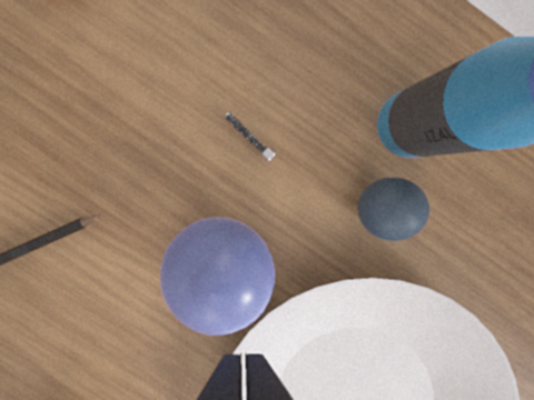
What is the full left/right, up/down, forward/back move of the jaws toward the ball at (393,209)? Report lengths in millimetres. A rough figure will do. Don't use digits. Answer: eighty-five millimetres to the right, fifty-three millimetres up, fifty-five millimetres forward
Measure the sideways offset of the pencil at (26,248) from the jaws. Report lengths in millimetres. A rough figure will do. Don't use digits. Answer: one hundred forty-seven millimetres to the left
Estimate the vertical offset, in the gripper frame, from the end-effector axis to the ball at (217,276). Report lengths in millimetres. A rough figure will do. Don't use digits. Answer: twenty-three millimetres up
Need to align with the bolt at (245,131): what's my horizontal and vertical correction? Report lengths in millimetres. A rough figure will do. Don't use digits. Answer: two millimetres to the right, one hundred one millimetres up
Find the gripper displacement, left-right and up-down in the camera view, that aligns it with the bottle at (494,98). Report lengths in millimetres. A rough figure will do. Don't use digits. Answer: ninety-seven millimetres to the right, one hundred one millimetres up
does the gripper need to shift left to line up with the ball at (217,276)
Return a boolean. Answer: true
